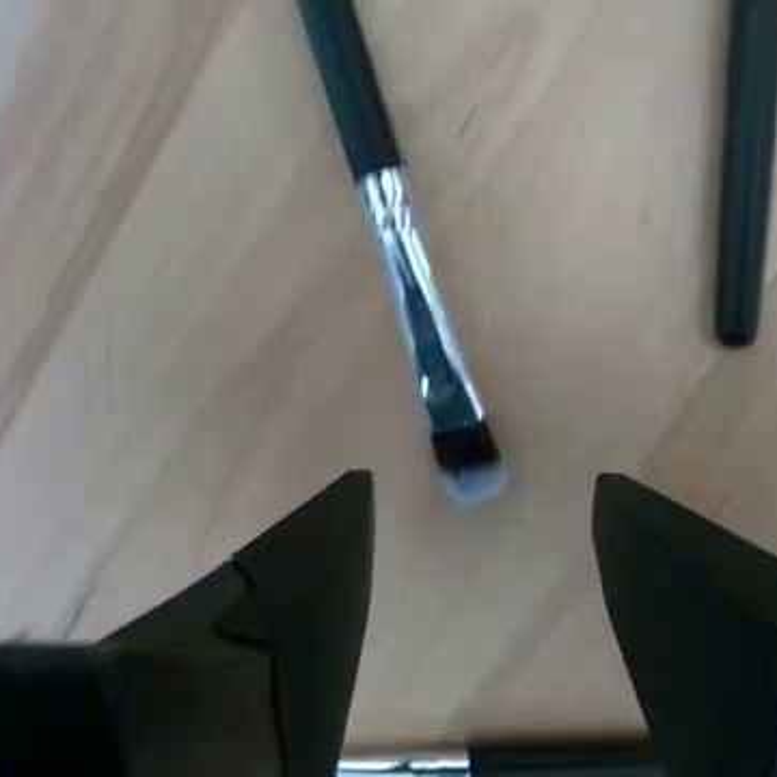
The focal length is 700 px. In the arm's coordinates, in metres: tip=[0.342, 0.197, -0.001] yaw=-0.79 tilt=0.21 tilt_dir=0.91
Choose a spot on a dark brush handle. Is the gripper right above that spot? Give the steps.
Dark brush handle: pixel (370, 150)
Going straight down, the gripper lands at: (491, 487)
Error right in the picture ≈ -0.019 m
Error up in the picture ≈ 0.054 m
Picture right, in the arm's axes = (cos(yaw), sin(yaw)) = (cos(-0.79), sin(-0.79)) = (0.704, -0.710)
Picture up, in the arm's axes = (-sin(yaw), cos(yaw)) = (0.710, 0.704)
Move = error right × picture right + error up × picture up = -0.019 × (0.704, -0.710) + 0.054 × (0.710, 0.704) = (0.025, 0.052) m
New position = tip + move = (0.342, 0.197) + (0.025, 0.052) = (0.367, 0.249) m
Distance to move = √(0.025² + 0.052²) = 0.058 m
Lined up (within 0.02 m)? 0.058 ≥ 0.02, so no
